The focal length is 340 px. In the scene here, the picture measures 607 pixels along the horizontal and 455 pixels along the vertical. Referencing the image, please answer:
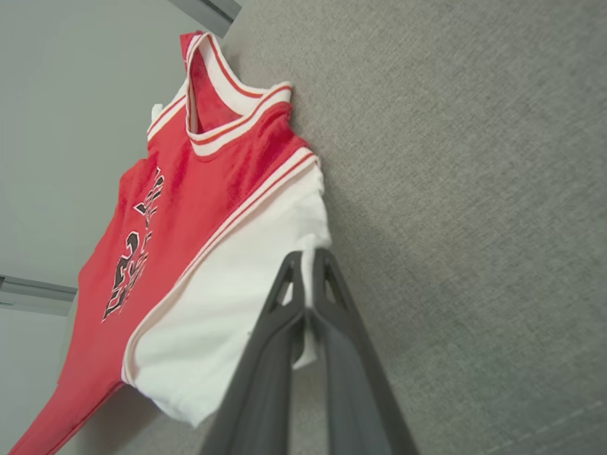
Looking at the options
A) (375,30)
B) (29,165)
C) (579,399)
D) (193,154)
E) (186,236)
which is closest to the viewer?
(579,399)

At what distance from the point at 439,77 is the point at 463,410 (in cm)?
13.8

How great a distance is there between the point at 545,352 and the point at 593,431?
28mm

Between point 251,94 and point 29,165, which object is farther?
point 29,165

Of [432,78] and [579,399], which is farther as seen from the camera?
[432,78]

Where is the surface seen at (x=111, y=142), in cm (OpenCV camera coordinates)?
(-47.9, -21.2, 83.8)

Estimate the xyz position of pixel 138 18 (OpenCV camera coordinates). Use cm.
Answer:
(-33.1, -42.1, 67.6)

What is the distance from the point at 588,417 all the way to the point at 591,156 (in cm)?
8.4

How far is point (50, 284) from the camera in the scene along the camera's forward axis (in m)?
1.106

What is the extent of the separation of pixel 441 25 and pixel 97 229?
1.090m

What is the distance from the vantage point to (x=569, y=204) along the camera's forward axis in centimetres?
11.3

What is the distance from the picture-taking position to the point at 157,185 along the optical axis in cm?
33.0

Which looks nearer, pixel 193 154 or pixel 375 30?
pixel 375 30

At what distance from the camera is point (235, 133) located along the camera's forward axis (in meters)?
0.236

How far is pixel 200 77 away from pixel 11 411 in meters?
0.989

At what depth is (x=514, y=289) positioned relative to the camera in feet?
0.395

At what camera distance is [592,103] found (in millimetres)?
113

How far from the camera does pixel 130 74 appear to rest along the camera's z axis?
743 millimetres

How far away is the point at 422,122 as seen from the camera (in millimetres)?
154

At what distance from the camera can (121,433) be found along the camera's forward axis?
0.993 feet

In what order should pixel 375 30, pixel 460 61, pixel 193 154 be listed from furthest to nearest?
pixel 193 154, pixel 375 30, pixel 460 61

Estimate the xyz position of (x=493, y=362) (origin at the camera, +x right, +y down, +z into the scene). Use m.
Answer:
(0.068, 0.049, 0.122)

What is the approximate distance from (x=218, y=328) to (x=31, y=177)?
3.087 ft
